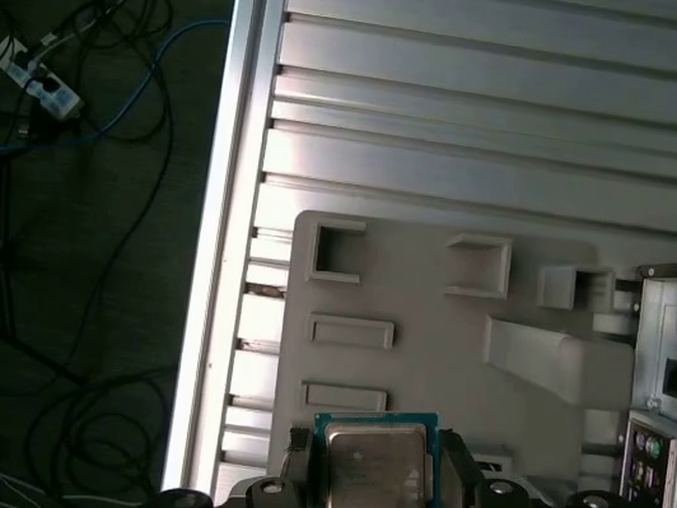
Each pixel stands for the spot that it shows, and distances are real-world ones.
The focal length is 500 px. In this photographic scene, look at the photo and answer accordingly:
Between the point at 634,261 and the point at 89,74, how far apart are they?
1.264 metres

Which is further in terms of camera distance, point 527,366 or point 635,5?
point 635,5

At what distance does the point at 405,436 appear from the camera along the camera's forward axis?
0.149 meters

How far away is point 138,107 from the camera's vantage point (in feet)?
3.987

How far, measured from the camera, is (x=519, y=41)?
1.216 ft

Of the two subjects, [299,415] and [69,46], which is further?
[69,46]

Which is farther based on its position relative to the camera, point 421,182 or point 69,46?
point 69,46

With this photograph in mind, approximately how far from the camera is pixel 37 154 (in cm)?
120.4

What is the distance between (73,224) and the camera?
119.8 cm

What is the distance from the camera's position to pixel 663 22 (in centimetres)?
37.5

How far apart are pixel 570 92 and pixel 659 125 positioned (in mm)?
72

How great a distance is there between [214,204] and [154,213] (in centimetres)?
91.6

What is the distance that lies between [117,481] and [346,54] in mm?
1175

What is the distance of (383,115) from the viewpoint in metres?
0.366

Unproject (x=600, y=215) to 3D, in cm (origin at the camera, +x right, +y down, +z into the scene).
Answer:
(19.1, -2.8, 36.4)

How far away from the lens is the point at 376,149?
365 millimetres

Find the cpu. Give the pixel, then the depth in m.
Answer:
(376,464), 0.149 m

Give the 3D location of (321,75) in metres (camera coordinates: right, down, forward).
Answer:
(-0.013, -0.130, 0.368)
